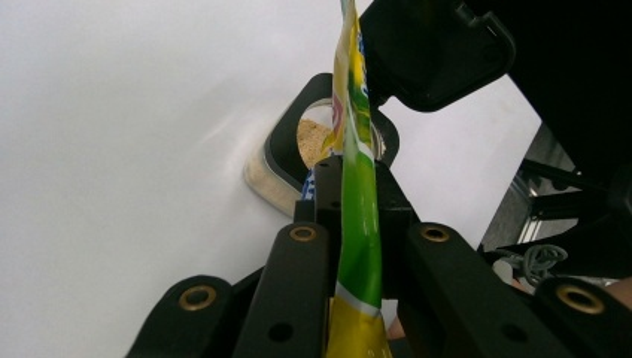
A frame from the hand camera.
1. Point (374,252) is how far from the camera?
7.6 centimetres
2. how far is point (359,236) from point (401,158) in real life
25.1 centimetres
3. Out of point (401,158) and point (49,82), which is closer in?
Point (49,82)
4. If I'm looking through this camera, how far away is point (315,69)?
29.5 centimetres
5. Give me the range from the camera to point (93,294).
20.1 centimetres
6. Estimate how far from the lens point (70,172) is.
20.7 centimetres
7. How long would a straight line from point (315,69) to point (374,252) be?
24.9 centimetres
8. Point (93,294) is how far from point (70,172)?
7.9 centimetres
